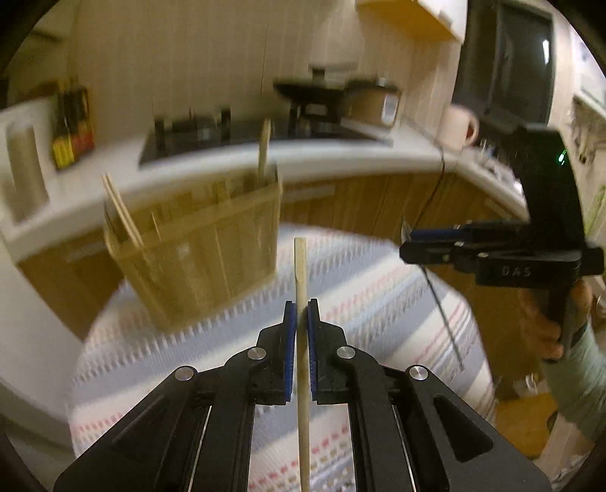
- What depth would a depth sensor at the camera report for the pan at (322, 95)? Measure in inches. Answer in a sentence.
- In this image, the depth of the pan at (322, 95) is roughly 22.3 in.
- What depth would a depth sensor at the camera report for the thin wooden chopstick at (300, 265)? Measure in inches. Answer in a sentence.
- In this image, the depth of the thin wooden chopstick at (300, 265) is roughly 5.4 in.
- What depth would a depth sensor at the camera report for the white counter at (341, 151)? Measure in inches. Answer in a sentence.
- In this image, the depth of the white counter at (341, 151) is roughly 19.3 in.
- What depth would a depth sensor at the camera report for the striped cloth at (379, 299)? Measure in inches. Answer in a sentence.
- In this image, the depth of the striped cloth at (379, 299) is roughly 12.5 in.
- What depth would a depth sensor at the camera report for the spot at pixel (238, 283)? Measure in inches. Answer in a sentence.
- In this image, the depth of the spot at pixel (238, 283) is roughly 10.4 in.
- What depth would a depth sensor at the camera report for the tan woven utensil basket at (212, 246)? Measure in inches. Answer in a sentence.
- In this image, the depth of the tan woven utensil basket at (212, 246) is roughly 8.1 in.
